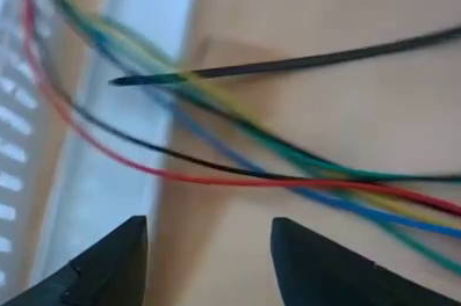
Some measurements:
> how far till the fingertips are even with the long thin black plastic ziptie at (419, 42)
Ignoring sideways offset, the long thin black plastic ziptie at (419, 42) is ahead of the fingertips along the gripper's axis by 7.8 centimetres.
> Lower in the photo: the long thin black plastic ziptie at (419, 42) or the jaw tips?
The jaw tips are lower in the photo.
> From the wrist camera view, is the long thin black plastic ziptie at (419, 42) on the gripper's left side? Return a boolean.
False
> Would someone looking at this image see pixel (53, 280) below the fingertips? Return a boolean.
True.
